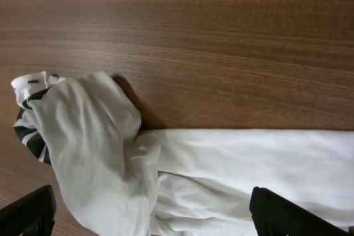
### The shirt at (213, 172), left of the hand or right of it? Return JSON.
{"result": "right"}

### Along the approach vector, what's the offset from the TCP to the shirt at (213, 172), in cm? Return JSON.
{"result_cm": 12.5}

